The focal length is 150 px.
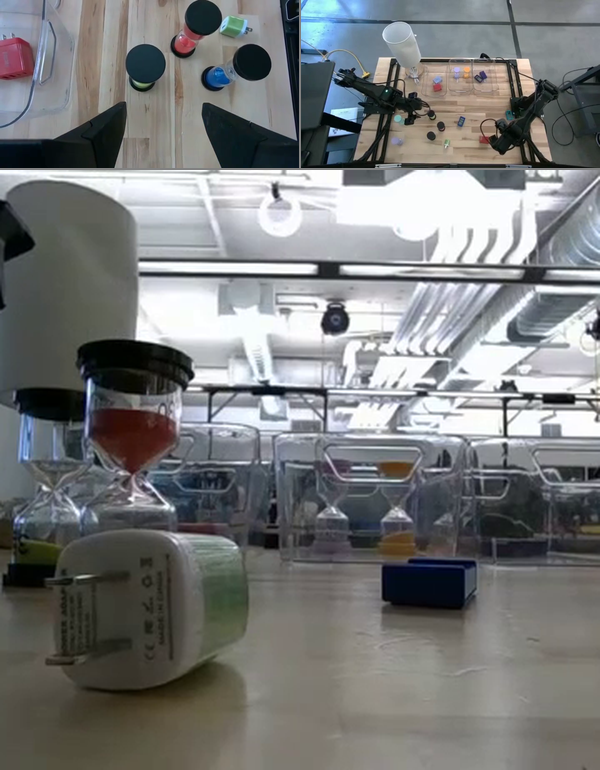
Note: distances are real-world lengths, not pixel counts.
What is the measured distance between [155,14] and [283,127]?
0.32 metres

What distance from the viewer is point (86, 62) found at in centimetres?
26.8

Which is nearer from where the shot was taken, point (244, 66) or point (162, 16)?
point (244, 66)

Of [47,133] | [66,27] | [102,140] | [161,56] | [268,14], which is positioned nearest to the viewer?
[102,140]

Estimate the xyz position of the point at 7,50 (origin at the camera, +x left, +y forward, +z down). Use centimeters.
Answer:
(22.0, 23.0, -5.4)

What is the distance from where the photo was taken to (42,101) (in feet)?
0.83

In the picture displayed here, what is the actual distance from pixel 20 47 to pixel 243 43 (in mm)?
392

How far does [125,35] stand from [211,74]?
6.68 inches

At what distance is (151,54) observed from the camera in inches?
6.91

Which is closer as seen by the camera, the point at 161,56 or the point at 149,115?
the point at 161,56

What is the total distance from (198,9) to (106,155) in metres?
0.19

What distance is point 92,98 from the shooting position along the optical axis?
10.21 inches

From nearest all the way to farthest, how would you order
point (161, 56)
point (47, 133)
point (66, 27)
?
point (161, 56) < point (47, 133) < point (66, 27)

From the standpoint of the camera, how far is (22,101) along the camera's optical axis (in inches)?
9.82

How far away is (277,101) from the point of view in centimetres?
28.4

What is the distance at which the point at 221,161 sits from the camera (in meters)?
0.08

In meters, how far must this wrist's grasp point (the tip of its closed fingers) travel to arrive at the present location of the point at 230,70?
0.14

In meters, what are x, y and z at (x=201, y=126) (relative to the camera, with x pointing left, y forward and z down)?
(-0.090, 0.266, 0.073)

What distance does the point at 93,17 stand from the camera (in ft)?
0.92

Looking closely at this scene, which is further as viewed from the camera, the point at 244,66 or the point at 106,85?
the point at 106,85

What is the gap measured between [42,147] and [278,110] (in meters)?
0.36

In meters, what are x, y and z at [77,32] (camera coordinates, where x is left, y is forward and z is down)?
(0.135, 0.274, -0.097)

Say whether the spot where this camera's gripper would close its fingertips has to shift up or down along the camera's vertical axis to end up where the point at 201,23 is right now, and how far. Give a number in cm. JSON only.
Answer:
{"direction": "up", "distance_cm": 9.5}

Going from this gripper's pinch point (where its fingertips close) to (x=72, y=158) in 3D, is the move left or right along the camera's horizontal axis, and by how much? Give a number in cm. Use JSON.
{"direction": "left", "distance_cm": 3.4}

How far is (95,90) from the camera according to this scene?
0.859ft

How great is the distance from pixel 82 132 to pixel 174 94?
219mm

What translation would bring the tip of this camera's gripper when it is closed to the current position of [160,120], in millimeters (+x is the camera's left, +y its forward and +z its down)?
(-6, 153, 43)
